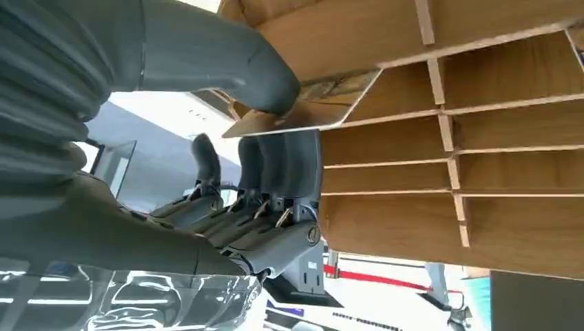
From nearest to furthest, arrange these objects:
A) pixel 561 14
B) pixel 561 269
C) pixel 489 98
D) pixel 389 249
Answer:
pixel 561 14 → pixel 489 98 → pixel 561 269 → pixel 389 249

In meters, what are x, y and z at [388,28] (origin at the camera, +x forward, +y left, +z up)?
(0.115, -0.037, 0.054)

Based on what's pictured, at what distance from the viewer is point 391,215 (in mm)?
209

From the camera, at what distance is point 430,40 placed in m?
0.10

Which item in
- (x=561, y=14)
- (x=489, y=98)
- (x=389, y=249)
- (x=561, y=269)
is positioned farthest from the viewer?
(x=389, y=249)

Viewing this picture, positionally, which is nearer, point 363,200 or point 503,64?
point 503,64

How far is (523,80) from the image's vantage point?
0.10 meters

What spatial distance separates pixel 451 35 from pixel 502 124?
0.05 m

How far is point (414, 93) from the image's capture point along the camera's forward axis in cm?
12.6

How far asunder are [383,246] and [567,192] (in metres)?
0.10

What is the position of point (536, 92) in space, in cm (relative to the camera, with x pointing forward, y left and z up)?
(10.1, -8.3, 2.6)

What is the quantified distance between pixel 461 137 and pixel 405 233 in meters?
0.09

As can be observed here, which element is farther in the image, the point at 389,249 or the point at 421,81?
the point at 389,249

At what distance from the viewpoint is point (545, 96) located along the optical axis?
0.325 ft

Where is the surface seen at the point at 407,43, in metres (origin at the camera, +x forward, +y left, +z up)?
(0.108, -0.042, 0.045)

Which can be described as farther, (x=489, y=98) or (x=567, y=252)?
(x=567, y=252)

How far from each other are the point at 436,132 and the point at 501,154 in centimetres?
3.4

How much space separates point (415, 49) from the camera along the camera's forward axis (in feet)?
0.34

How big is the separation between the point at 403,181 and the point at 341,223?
0.08 meters

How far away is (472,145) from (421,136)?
2.3 cm

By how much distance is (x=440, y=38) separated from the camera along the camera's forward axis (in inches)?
3.98

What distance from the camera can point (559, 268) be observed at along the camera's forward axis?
153 millimetres

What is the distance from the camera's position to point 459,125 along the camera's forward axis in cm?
13.2
